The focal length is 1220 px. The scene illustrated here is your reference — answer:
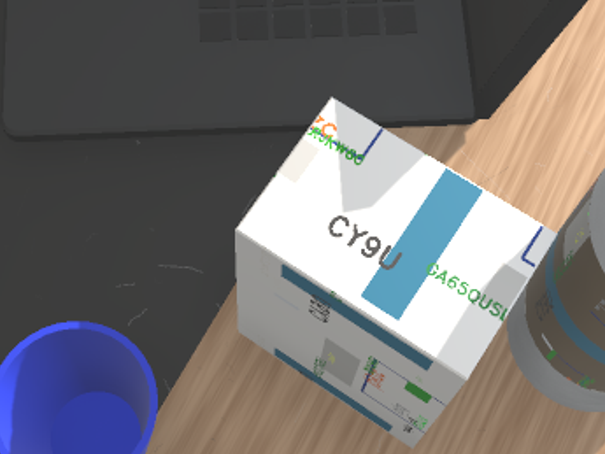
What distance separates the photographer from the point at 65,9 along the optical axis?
61.8cm

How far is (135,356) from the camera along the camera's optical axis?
1.609 feet

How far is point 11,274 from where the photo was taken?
0.583 m

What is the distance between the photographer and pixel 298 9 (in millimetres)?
622

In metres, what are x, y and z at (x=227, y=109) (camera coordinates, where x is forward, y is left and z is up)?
(0.603, 0.038, 0.059)

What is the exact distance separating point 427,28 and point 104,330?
24.1 cm

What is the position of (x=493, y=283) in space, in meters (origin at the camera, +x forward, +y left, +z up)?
(0.435, -0.067, -0.020)

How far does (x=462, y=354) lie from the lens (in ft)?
1.399

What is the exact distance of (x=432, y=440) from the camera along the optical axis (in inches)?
22.32

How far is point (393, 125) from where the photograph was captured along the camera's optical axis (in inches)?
24.08

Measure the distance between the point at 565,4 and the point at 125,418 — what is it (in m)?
0.267

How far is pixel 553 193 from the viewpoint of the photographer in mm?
609

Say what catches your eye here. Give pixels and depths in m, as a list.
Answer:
- box (379,270): 0.435 m
- cup (74,407): 0.560 m
